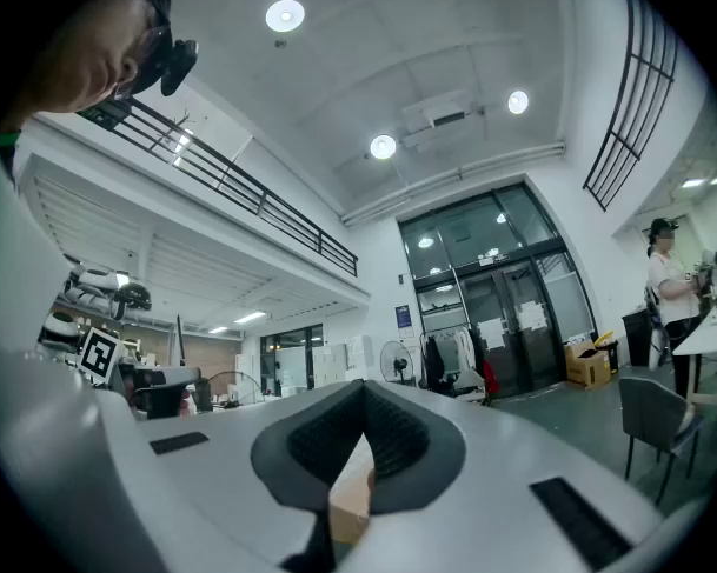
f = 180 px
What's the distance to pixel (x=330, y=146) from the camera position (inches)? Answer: 150.1in
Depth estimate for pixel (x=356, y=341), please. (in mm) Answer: 3680mm
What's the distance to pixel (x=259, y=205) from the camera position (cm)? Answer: 234.9cm
